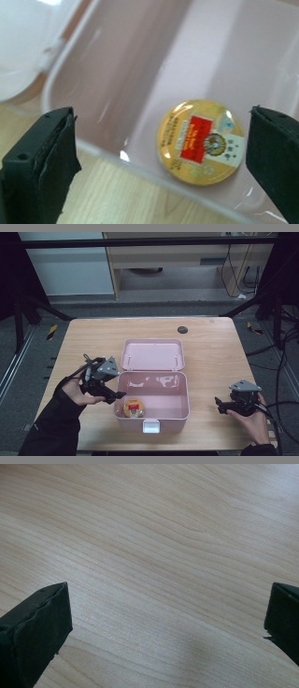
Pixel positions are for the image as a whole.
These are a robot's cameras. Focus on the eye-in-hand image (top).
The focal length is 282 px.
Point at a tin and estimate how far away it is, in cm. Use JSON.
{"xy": [202, 141], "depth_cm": 22.1}
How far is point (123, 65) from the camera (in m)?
0.277
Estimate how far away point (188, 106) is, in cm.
23.0
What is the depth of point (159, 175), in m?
0.248
